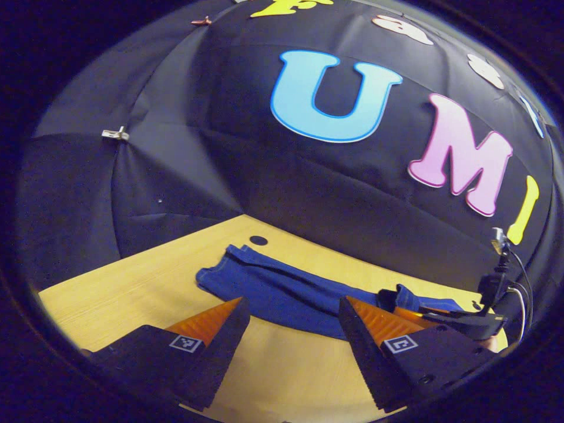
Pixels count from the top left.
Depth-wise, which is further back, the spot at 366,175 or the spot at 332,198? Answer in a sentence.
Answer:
For the spot at 366,175 versus the spot at 332,198, the deeper object is the spot at 332,198.
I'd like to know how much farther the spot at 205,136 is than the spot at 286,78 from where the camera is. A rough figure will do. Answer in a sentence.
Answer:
The front-to-back separation from the spot at 286,78 back to the spot at 205,136 is 153 mm.
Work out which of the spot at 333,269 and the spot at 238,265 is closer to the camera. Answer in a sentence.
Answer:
Between the spot at 333,269 and the spot at 238,265, the one closer to the camera is the spot at 238,265.
